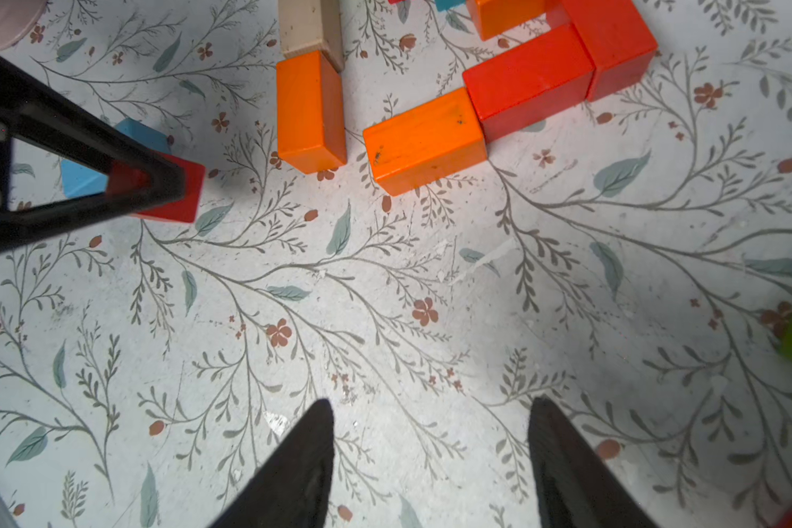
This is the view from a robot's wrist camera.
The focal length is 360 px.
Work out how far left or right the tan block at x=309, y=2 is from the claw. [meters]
My estimate is 0.081 m left.
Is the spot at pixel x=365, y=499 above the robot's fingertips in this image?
No.
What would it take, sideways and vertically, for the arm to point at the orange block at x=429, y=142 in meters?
The offset is 0.005 m left and 0.038 m up.
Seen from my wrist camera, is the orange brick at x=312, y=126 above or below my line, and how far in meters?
The orange brick at x=312, y=126 is 0.041 m up.
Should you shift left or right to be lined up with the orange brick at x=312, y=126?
Left, that's it.
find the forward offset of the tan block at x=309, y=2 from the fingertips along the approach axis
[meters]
Looks like 0.190 m.
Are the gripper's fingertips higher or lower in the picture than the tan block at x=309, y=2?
In the picture, the gripper's fingertips appear lower than the tan block at x=309, y=2.
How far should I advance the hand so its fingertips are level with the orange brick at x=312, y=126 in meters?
0.137 m forward.
